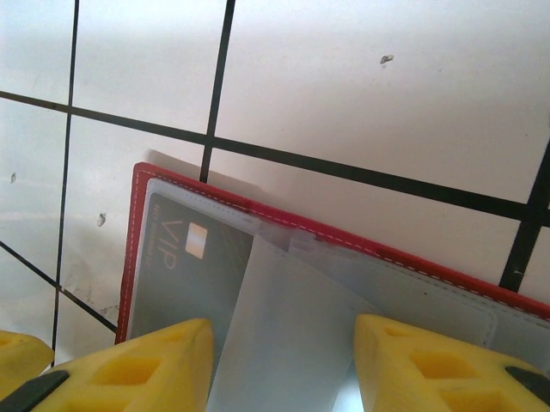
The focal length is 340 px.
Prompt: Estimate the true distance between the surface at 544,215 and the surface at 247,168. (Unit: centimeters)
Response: 8.2 centimeters

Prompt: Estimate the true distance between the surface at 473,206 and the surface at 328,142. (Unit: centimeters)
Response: 4.2 centimeters

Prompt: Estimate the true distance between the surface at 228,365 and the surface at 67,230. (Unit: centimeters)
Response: 12.5 centimeters

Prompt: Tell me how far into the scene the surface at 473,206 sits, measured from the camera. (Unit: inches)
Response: 3.2 inches

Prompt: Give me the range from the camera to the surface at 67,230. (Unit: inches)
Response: 7.2 inches

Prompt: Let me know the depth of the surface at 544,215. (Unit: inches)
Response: 2.9 inches

